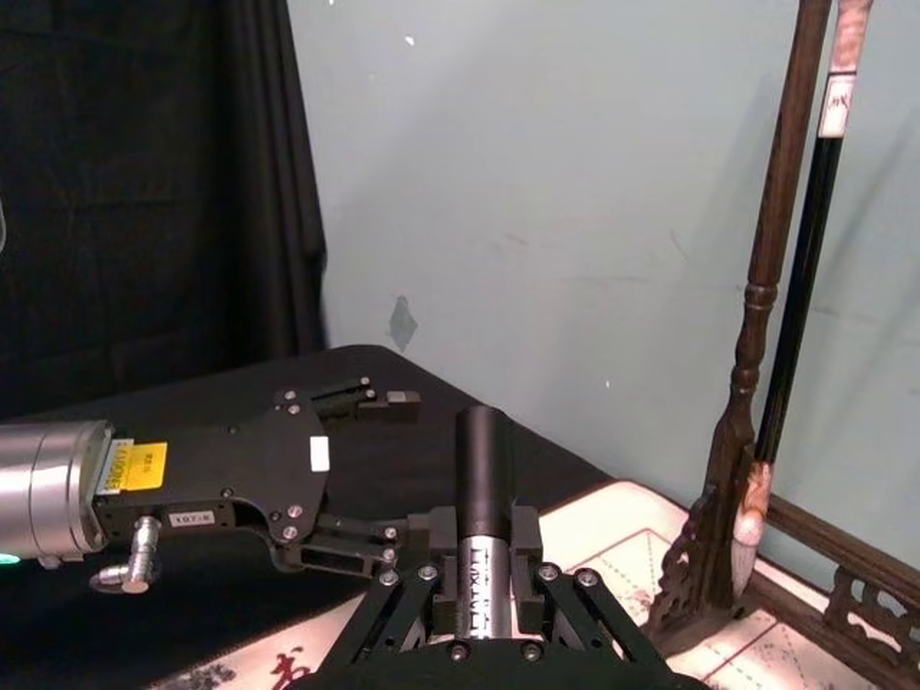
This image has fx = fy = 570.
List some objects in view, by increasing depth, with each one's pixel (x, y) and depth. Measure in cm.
1. dark wooden brush stand: [870, 621], 23.9 cm
2. calligraphy brush: [746, 509], 25.7 cm
3. white calligraphy mat: [623, 531], 41.0 cm
4. black curtain: [158, 194], 76.1 cm

